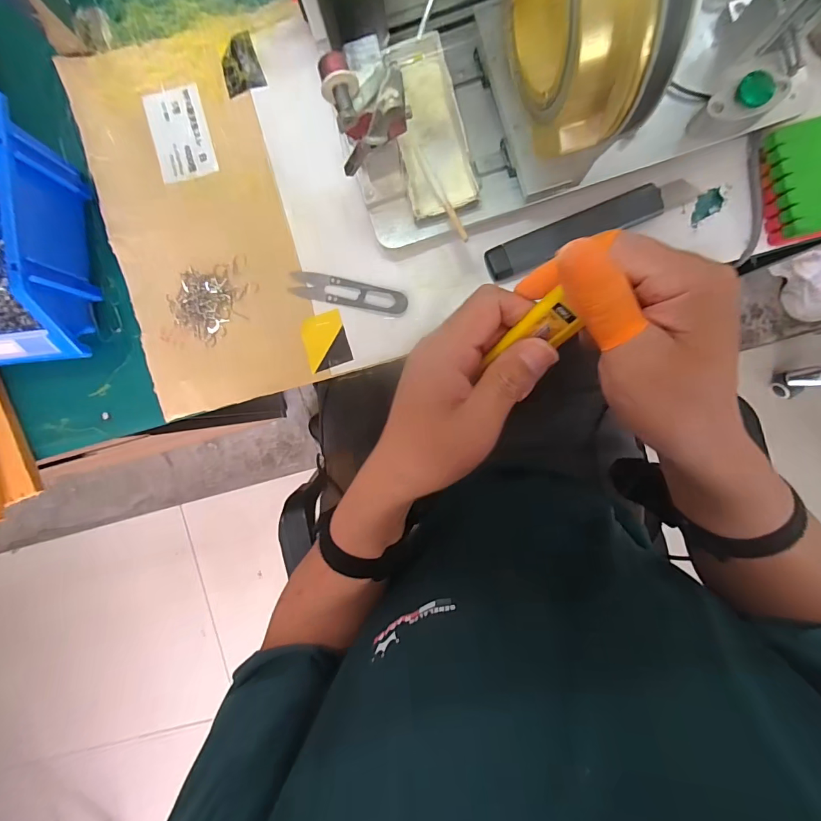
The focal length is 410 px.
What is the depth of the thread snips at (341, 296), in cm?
34.7
